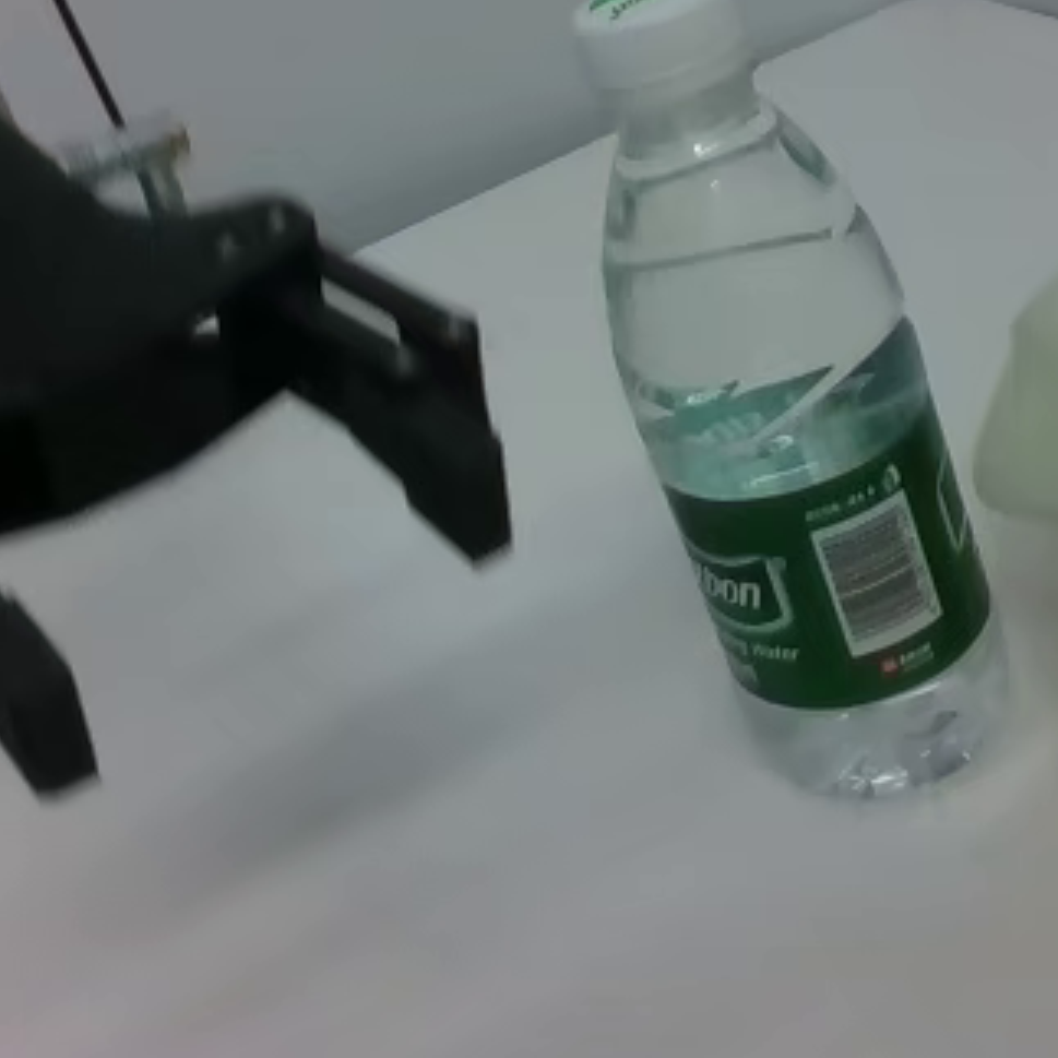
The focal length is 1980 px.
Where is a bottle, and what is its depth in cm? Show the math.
Position in the image: (768, 355)
Endpoints: (640, 427), (914, 336)
Size in pixels = √((914 − 640)² + (427 − 336)²) = 289 px
True size ≈ 5.7 cm
Distance = focal length × true size / size in pixels = 1980 × 5.7 / 289 = 39.1 cm
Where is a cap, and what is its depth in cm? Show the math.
Position in the image: (660, 27)
Endpoints: (584, 49), (736, 11)
Size in pixels = √((736 − 584)² + (49 − 11)²) = 157 px
True size ≈ 2.9 cm
Distance = focal length × true size / size in pixels = 1980 × 2.9 / 157 = 36.6 cm
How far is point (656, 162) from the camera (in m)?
0.371
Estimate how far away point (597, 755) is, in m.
0.468
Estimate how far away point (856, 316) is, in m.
0.378
